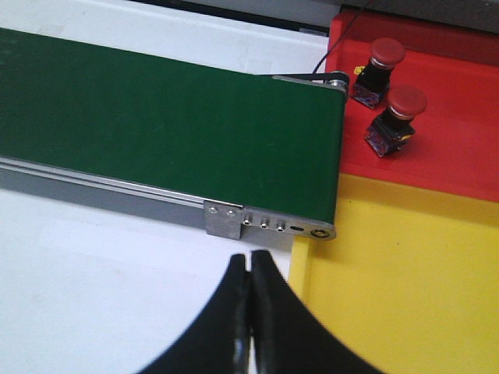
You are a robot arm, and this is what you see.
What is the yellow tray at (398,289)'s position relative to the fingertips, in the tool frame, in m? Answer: right: 0.135 m, down: 0.151 m and forward: 0.202 m
